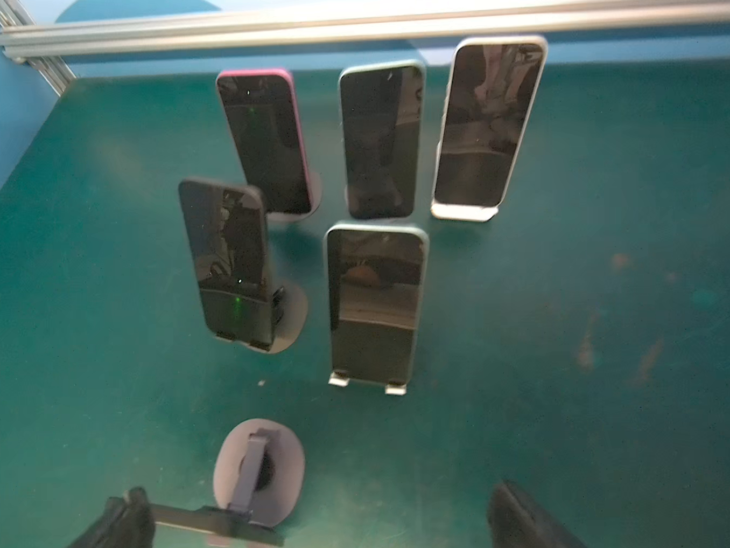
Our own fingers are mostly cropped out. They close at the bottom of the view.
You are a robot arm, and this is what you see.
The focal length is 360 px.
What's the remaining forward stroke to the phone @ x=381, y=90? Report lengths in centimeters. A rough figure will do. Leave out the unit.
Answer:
28
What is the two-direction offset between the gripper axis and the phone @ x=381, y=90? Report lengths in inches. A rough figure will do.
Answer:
2 to the right, 4 up
